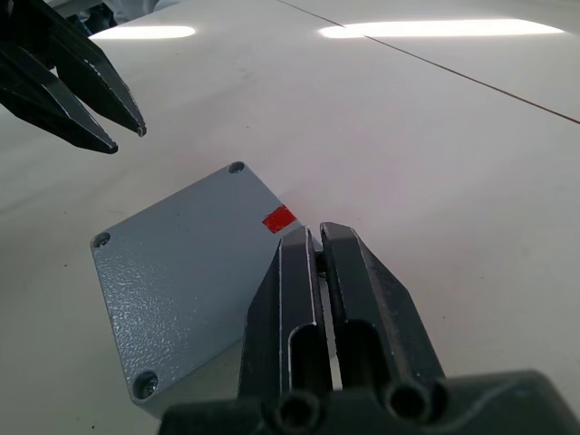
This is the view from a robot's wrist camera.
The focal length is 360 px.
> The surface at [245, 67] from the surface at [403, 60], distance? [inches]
5.4
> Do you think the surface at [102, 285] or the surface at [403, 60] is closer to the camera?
surface at [102, 285]
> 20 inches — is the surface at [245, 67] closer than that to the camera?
Yes.
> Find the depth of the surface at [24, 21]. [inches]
5.7
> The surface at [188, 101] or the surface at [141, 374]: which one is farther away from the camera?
surface at [188, 101]
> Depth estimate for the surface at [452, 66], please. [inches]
11.1
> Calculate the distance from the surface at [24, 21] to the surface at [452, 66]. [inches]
11.0
